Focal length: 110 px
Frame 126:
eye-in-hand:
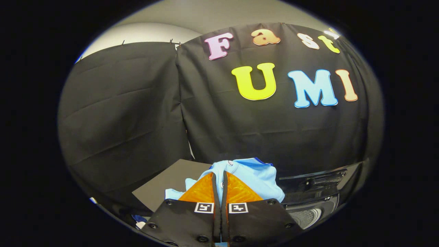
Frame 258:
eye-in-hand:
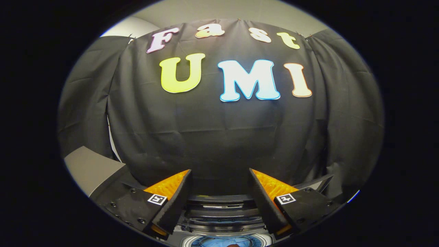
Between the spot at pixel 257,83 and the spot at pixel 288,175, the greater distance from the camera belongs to the spot at pixel 288,175.
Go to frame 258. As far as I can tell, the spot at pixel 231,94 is 62 centimeters from the camera.
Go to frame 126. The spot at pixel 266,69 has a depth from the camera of 67 centimeters.
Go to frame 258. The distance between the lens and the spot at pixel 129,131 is 60 centimeters.
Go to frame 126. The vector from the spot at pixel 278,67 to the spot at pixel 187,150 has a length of 106 centimeters.
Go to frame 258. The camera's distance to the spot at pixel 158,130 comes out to 66 centimeters.
